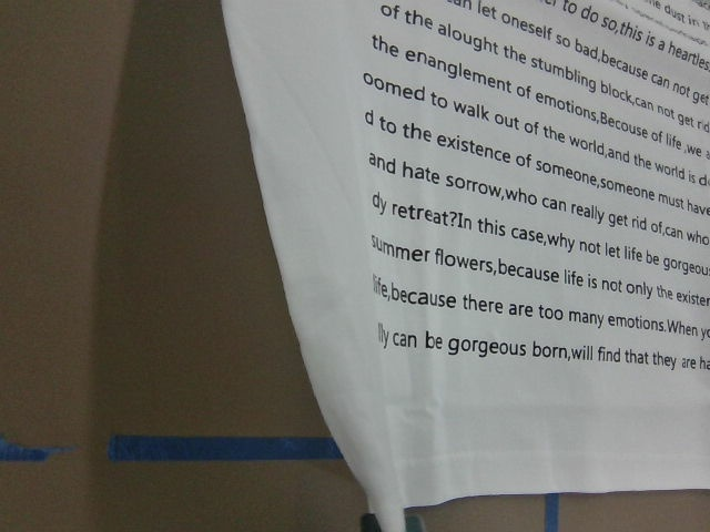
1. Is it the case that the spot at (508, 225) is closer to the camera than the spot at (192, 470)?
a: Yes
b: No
b: No
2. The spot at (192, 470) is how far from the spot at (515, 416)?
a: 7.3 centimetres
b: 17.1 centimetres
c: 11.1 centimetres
b: 17.1 centimetres
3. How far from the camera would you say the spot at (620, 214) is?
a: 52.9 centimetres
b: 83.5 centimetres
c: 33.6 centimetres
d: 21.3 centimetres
c: 33.6 centimetres
